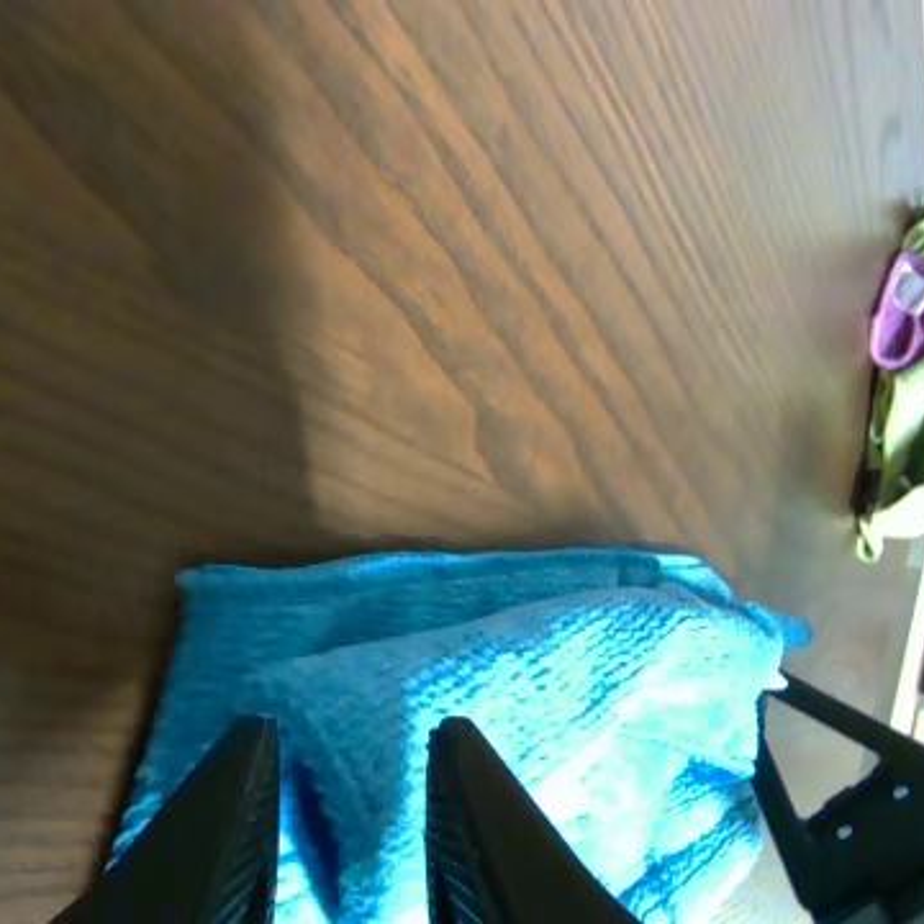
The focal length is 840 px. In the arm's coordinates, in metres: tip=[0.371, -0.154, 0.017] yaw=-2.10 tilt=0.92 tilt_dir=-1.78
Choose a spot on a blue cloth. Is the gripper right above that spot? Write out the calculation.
Blue cloth: pixel (591, 650)
Spot straight below the gripper: (272, 729)
Gap right in the picture ~ 0.065 m
Gap up in the picture ~ -0.008 m (measured in the arm's xy plane; from this camera angle, the point appears above the landing spot)
Picture right, in the arm's axes = (cos(yaw), sin(yaw)) = (cos(-2.10), sin(-2.10)) = (-0.505, -0.863)
Picture up, in the arm's axes = (-sin(yaw), cos(yaw)) = (0.863, -0.505)
Move = gap right * picture right + gap up * picture up = 0.065 * (-0.505, -0.863) + (-0.008) * (0.863, -0.505) = (-0.040, -0.052) m
Target = tip + move = (0.371, -0.154) + (-0.040, -0.052) = (0.331, -0.206) m
Distance to move = sqrt((-0.040)**2 + (-0.052)**2) = 0.066 m
Lined up (within 0.02 m)? 0.066 >= 0.02, so no
